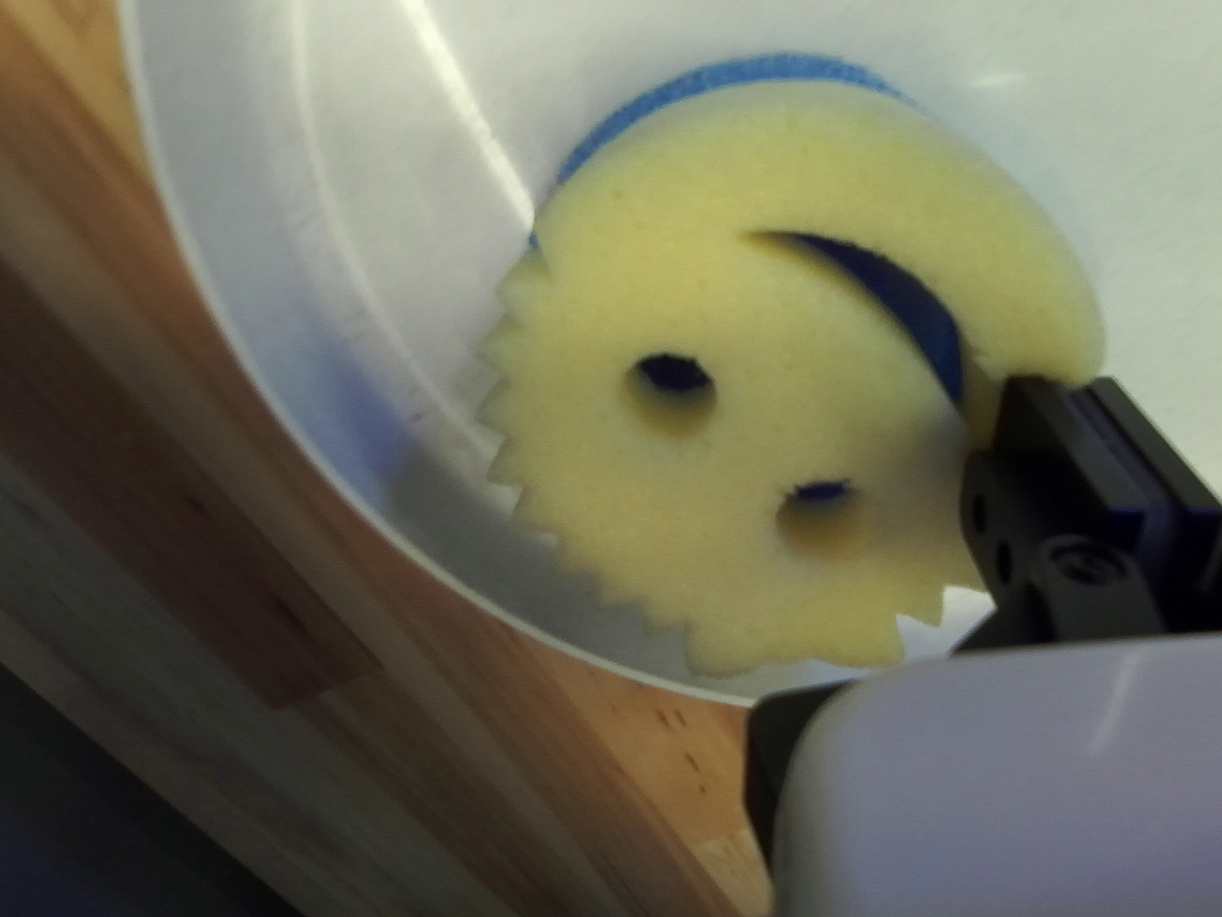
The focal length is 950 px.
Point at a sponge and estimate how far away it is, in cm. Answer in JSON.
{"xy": [745, 393], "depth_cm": 15.8}
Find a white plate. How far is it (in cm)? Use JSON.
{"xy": [1159, 153], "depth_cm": 17.2}
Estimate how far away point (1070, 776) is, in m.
0.069
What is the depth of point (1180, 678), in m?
0.076
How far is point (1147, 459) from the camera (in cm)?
12.7
